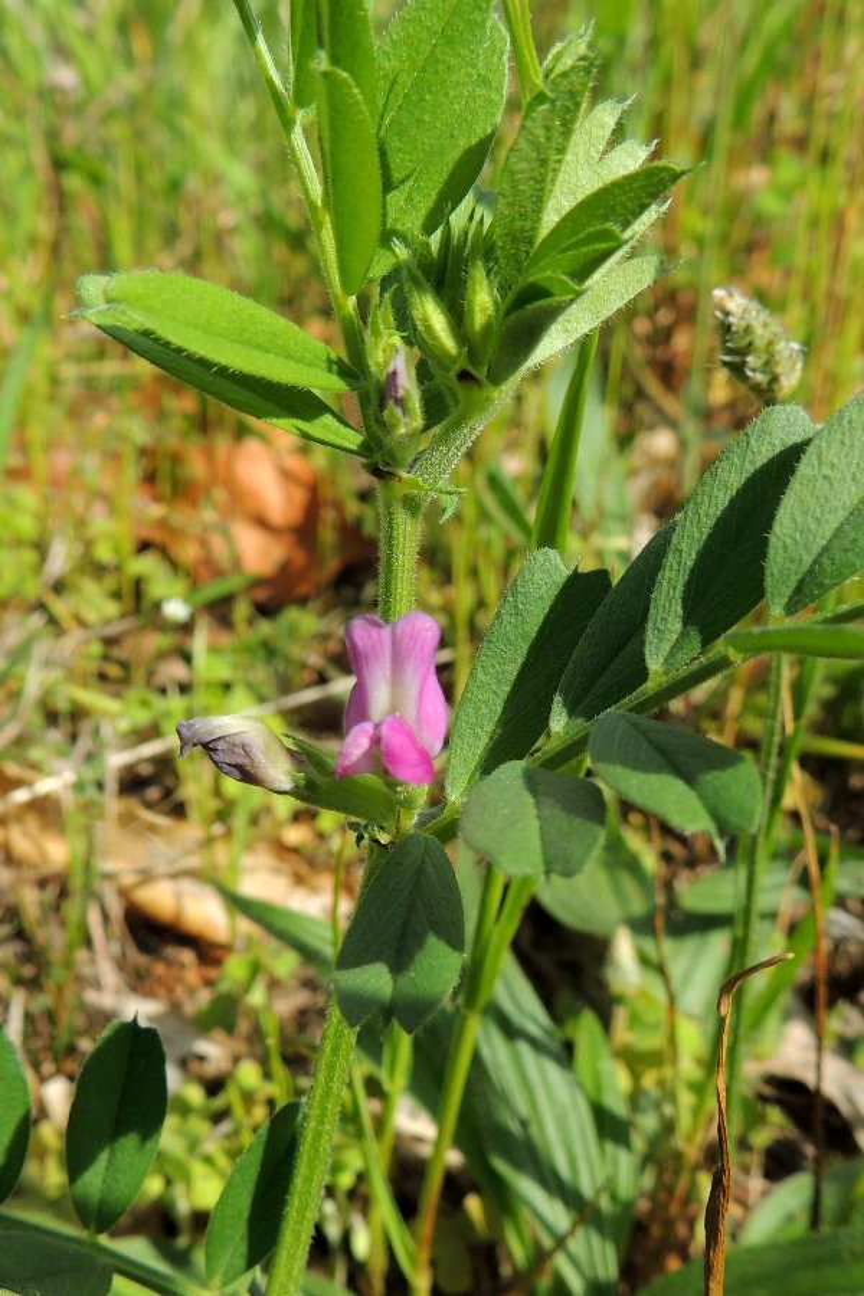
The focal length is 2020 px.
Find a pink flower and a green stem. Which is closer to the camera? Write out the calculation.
Pink flower: at (393, 699), depth ~ 14.6 cm
Green stem: at (752, 879), depth ~ 19.9 cm
Compare the depths: 14.6 < 19.9
Answer: pink flower
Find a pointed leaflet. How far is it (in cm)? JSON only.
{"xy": [231, 379], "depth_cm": 15.3}
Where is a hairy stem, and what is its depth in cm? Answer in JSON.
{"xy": [336, 1024], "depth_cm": 15.6}
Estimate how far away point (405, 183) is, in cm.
15.3
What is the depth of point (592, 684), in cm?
15.2
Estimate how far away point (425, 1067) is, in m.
0.238
